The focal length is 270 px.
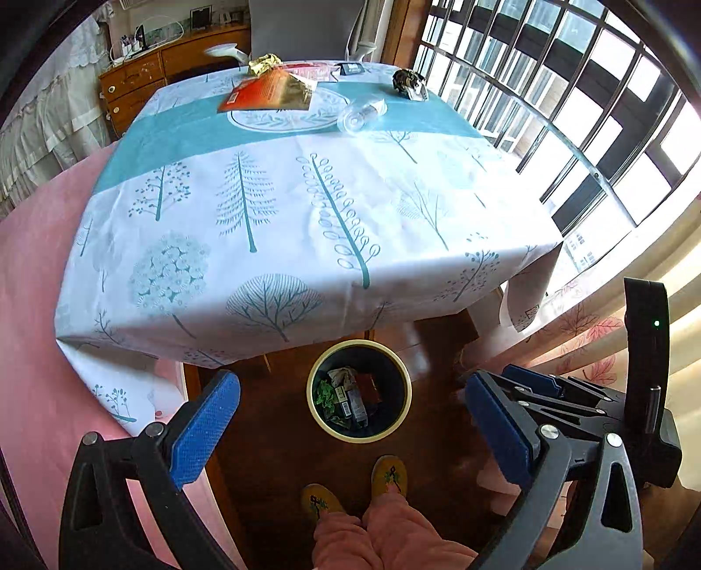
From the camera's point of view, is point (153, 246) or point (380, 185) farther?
point (380, 185)

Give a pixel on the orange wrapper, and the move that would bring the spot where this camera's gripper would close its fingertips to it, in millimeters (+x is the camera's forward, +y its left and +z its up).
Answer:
(266,90), offset (214, 139, 378)

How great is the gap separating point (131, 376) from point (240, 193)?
0.899ft

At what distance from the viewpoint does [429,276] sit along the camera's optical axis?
25.1cm

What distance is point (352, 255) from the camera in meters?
0.23

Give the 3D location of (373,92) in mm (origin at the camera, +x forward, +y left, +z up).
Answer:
(429, -49, 404)

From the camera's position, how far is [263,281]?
213mm

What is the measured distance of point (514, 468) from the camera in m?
0.06

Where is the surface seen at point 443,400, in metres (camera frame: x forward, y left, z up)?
(0.856, -0.329, -0.368)

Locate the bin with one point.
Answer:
(406,379)

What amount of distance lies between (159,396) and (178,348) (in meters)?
0.16

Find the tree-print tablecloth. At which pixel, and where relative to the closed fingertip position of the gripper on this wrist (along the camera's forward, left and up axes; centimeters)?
(280,210), offset (11.9, 6.6, 11.7)

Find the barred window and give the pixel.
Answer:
[570,88]

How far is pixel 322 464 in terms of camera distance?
0.72 metres

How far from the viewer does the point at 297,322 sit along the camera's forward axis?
257mm

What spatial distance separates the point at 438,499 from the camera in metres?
0.71

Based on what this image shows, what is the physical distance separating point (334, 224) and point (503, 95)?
2.648ft

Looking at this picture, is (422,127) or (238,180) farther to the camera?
(422,127)

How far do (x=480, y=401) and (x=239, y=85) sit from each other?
22.41 inches

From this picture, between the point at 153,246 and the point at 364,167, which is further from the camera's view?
the point at 364,167

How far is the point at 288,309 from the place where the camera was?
23.1cm
